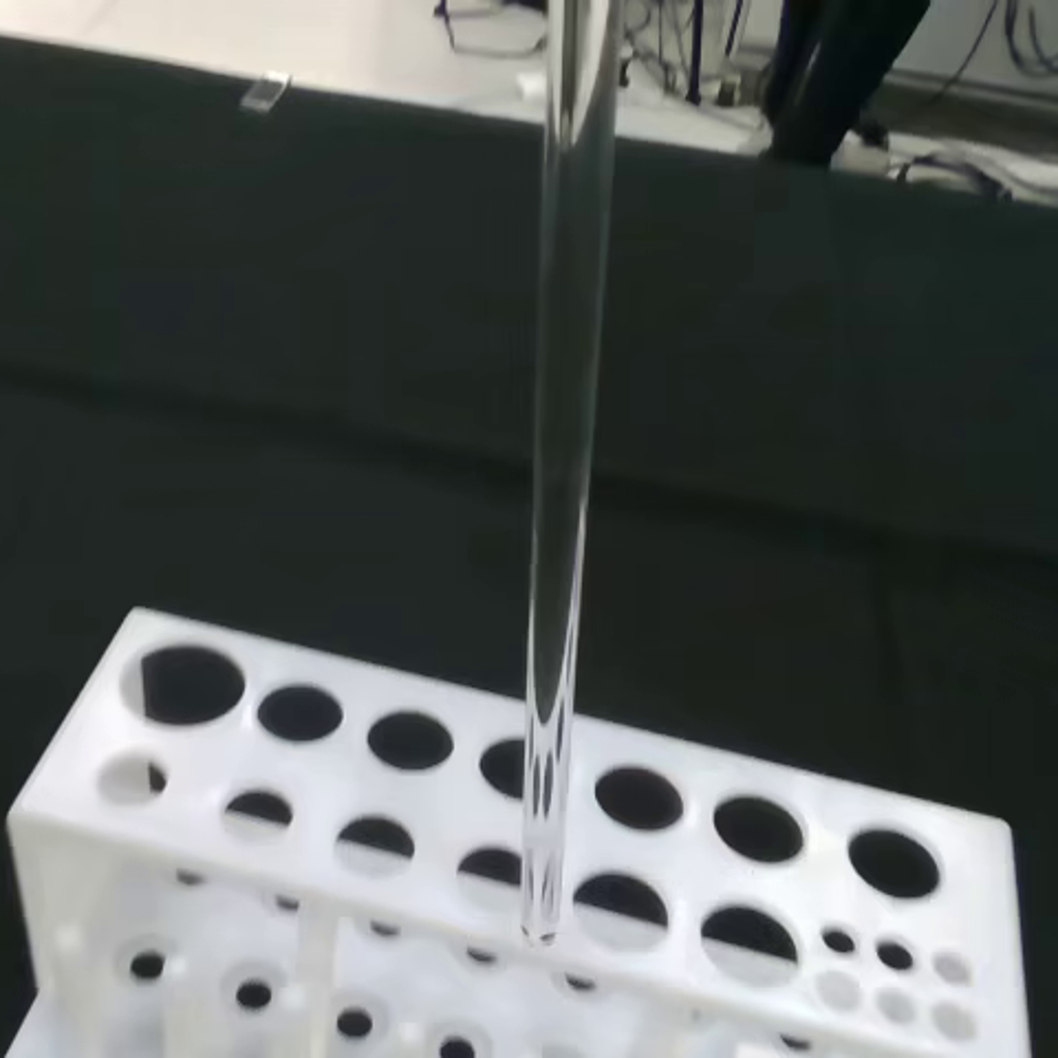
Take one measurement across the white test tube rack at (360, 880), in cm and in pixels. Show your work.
True span ≈ 23.5 cm
Edges: (9, 833), (1010, 833)
Apparent span = 1010 − 9 = 1001 px
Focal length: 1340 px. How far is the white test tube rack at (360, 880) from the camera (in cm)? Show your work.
Depth = focal length × true span ÷ apparent span = 1340 × 23.5 ÷ 1001 = 31.5 cm
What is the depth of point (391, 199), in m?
0.72
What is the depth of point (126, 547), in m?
0.50
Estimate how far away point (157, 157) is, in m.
0.73
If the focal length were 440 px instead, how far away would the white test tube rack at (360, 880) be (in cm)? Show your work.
Depth = focal length × true span ÷ apparent span = 440 × 23.5 ÷ 1001 = 10.3 cm
